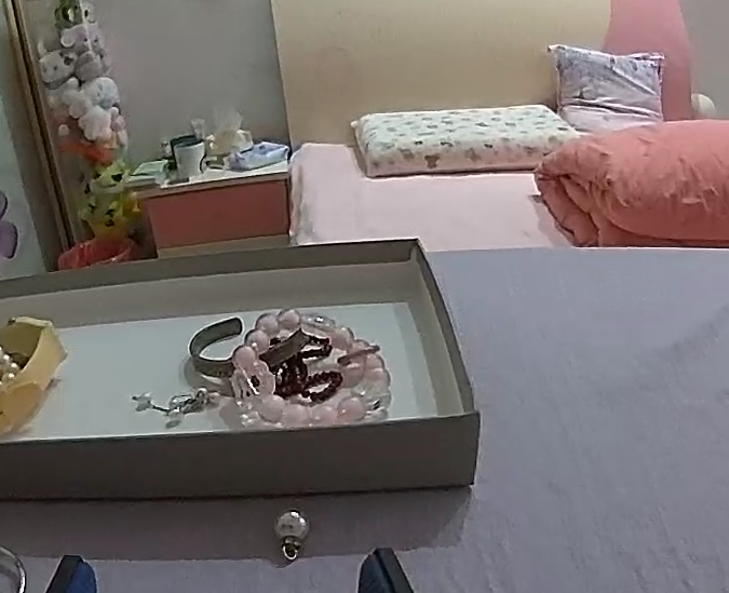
Pixel column 179, row 196 or the metal cuff at column 214, row 353: which one is farther away from the camera?
(a) pixel column 179, row 196 (b) the metal cuff at column 214, row 353
a
How much distance separates the camera from pixel column 693, row 73?
(a) 2254mm (b) 4942mm
a
Distance, the metal cuff at column 214, row 353 to pixel column 147, row 321?
(a) 72mm (b) 138mm
a
ok so pixel column 179, row 445 and pixel column 288, row 159, which one is further away from the camera in this shot
(a) pixel column 179, row 445 (b) pixel column 288, row 159
b
How far away does the small bead charm at column 291, row 527 sit from the point where this was shot?
(a) 118mm (b) 165mm (c) 324mm (d) 231mm
d
Let me check the distance from pixel column 179, row 196 to the small bead charm at column 291, row 527.
(a) 1871mm (b) 4017mm
a
Guess how far pixel column 147, row 321 is from the lens.
(a) 3690mm (b) 1783mm (c) 862mm (d) 417mm
d
